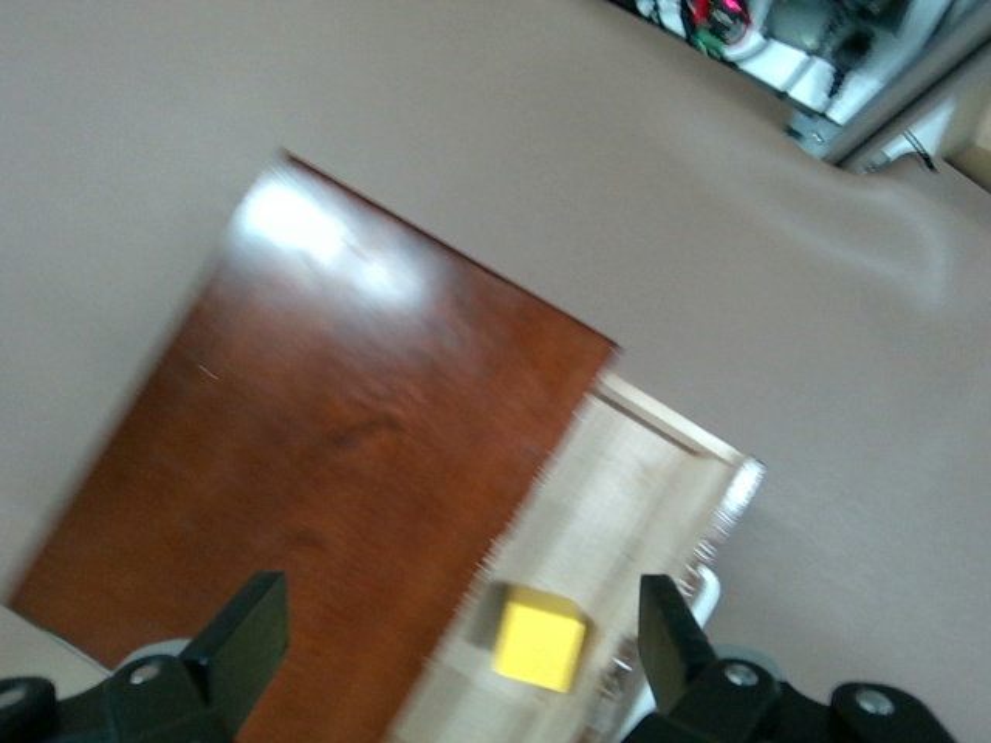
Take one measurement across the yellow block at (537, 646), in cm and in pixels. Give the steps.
Real span ~ 6.0 cm
Edges: (528, 683), (552, 595)
Span in pixels = sqrt((552 - 528)**2 + (683 - 595)**2) = 91 px
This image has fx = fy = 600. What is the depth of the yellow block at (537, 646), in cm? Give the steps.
Depth = focal length * real span / span in pixels = 600 * 6.0 / 91 = 39.6 cm
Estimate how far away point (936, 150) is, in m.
0.589
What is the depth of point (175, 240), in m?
0.613
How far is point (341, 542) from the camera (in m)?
0.371
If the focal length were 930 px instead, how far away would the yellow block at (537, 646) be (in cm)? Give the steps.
Depth = focal length * real span / span in pixels = 930 * 6.0 / 91 = 61.3 cm
